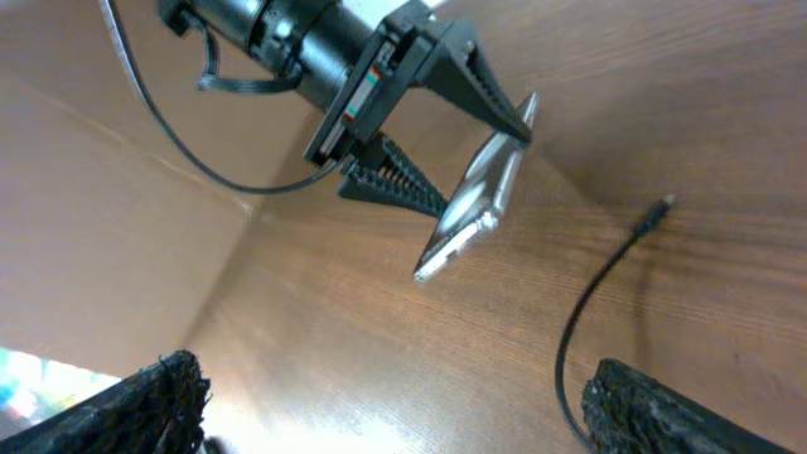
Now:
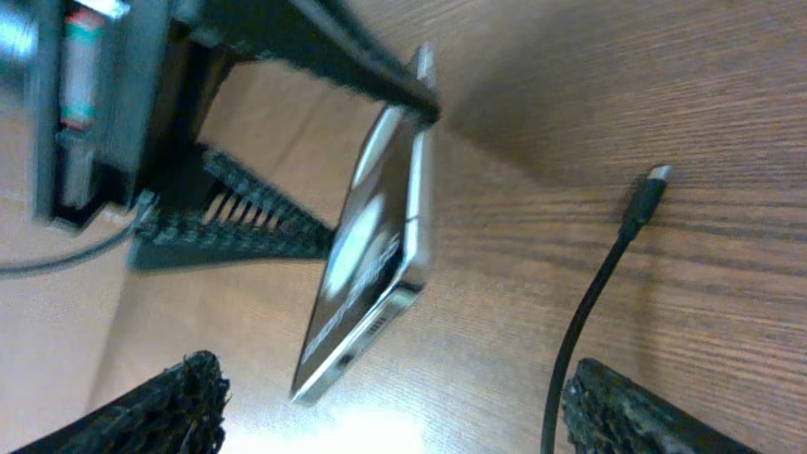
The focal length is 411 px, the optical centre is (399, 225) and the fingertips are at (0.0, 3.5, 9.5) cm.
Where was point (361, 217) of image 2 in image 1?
[469, 191]
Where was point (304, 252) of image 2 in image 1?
[428, 209]
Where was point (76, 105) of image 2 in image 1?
[353, 107]
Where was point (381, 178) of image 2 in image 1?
[485, 174]
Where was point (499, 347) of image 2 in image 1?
[542, 303]
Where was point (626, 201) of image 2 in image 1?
[642, 215]
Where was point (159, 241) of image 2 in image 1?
[358, 183]
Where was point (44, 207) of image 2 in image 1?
[312, 153]
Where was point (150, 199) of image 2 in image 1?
[353, 160]
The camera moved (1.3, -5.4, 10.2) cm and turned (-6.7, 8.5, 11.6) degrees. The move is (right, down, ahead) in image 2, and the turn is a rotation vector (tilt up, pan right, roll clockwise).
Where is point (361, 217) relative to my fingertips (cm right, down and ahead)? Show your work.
In image 1: (469, 191)
Lens distortion: small
Without the rotation = (469, 191) rotated by (6.7, -8.5, -11.6) degrees = (395, 136)
Disparity in y = 136 - 217 = -81 px
Pixels from centre = 136 - 225 = -89 px
Depth = (focal length × move down - pixels from centre × move ahead) / disparity = (411 × (-5.4) - (-89) × 10.2) / (-81) = (-2219.4 - (-907.8)) / (-81) = -1311.6 / (-81) = 16.2 cm
Right of the camera = (x - centre x) × depth / focal length = (361 - 399) × 16.2 / 411 = -1.5 cm
Down from the camera = (y - centre y) × depth / focal length = (217 - 225) × 16.2 / 411 = -0.3 cm
From the fingertips = (right, down, depth) - fingertips = (-1.5, -0.3, 16.2) - (0.0, 3.5, 9.5) = (-1.5, -3.8, 6.7) cm
Between the fingers? no
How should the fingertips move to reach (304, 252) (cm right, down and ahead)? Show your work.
In image 1: (428, 209)
Lens distortion: small
Without the rotation = (428, 209) rotated by (6.7, -8.5, -11.6) degrees = (358, 161)
Disparity in y = 161 - 252 = -91 px
Pixels from centre = 161 - 225 = -64 px
Depth = (focal length × move down - pixels from centre × move ahead) / disparity = (411 × (-5.4) - (-64) × 10.2) / (-91) = (-2219.4 - (-652.8)) / (-91) = -1566.6 / (-91) = 17.2 cm
Right of the camera = (x - centre x) × depth / focal length = (304 - 399) × 17.2 / 411 = -4.0 cm
Down from the camera = (y - centre y) × depth / focal length = (252 - 225) × 17.2 / 411 = 1.1 cm
From the fingertips = (right, down, depth) - fingertips = (-4.0, 1.1, 17.2) - (0.0, 3.5, 9.5) = (-4.0, -2.4, 7.7) cm
Between the fingers? no
